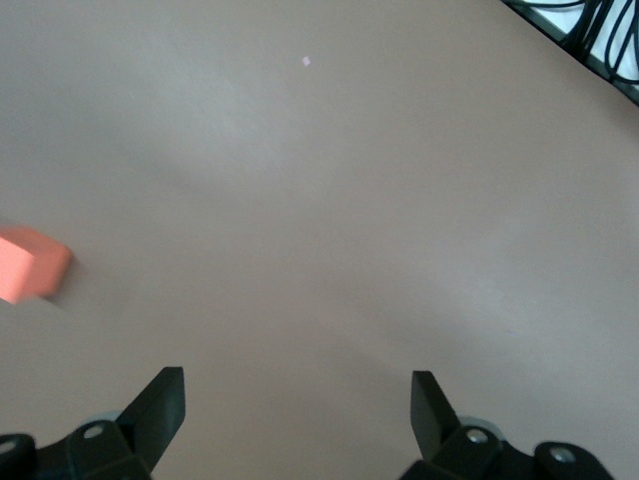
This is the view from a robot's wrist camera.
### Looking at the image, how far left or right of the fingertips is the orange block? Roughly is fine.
left by 30 cm

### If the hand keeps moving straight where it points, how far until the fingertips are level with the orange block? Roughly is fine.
25 cm

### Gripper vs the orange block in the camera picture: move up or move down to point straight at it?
up

